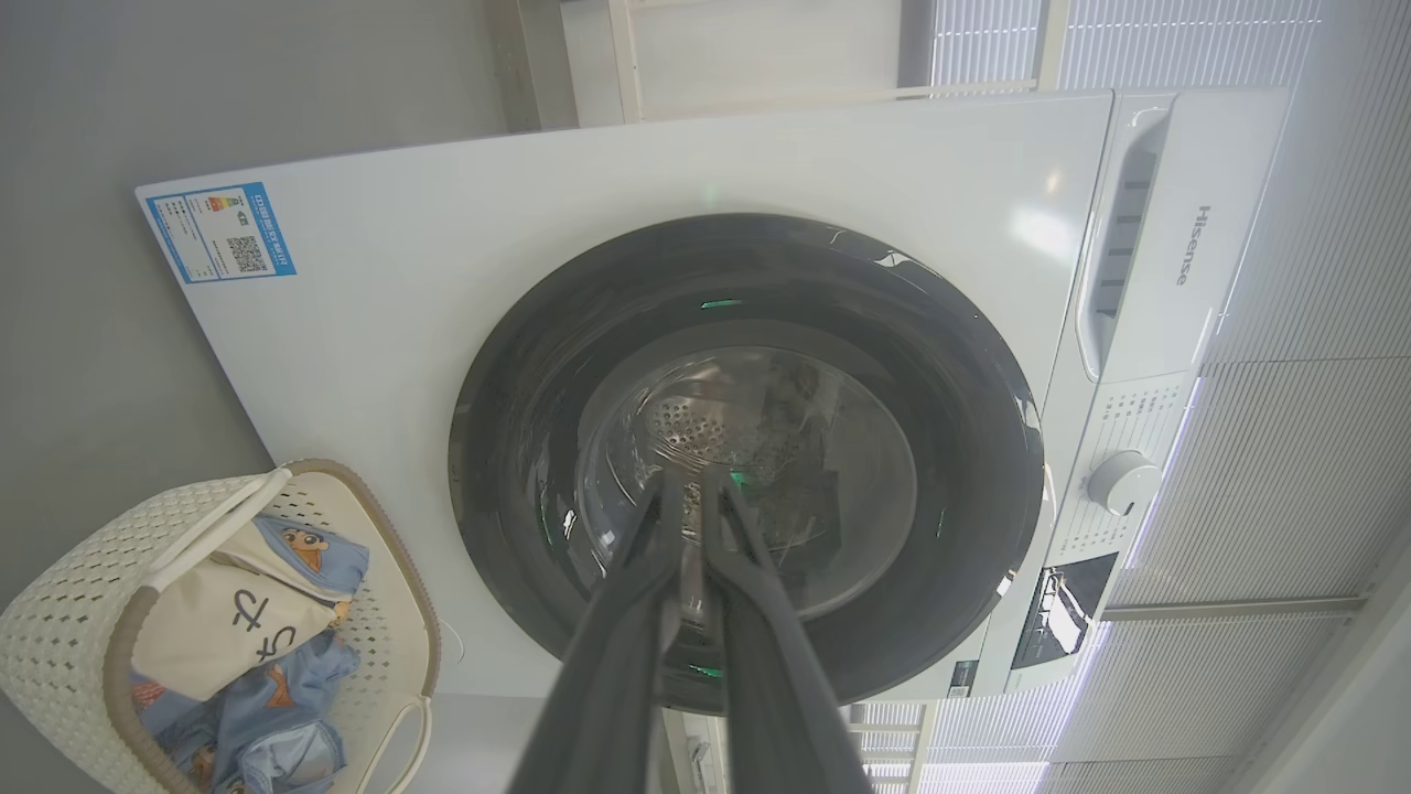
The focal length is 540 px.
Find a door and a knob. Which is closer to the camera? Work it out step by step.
Door: at (937, 363), depth ≈ 39.3 cm
Knob: at (1123, 481), depth ≈ 46.8 cm
Comparison: 39.3 < 46.8
Closer to the camera: door
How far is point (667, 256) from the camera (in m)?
0.361
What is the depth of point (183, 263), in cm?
39.9
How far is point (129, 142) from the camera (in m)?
0.405
